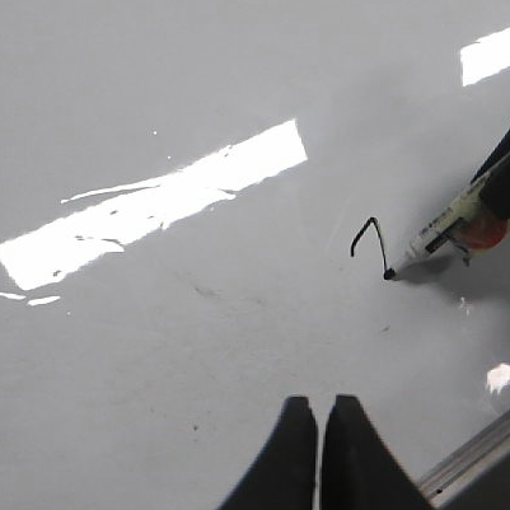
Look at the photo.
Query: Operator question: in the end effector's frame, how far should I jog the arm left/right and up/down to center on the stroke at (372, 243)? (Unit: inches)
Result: Right by 1.4 inches, down by 1.9 inches.
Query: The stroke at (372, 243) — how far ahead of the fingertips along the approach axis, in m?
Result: ~0.257 meters.
